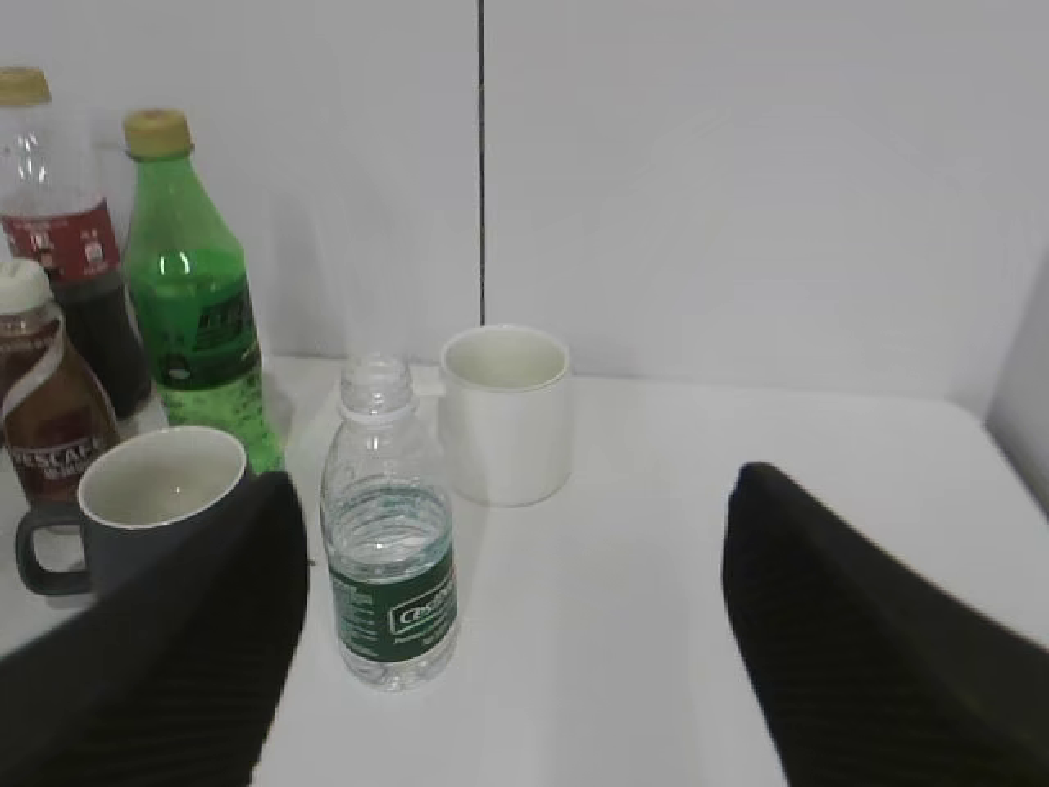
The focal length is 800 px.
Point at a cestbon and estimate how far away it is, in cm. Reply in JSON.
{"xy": [389, 533], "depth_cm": 33.3}
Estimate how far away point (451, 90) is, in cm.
51.4
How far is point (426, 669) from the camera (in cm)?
37.9
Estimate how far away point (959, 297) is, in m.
0.561
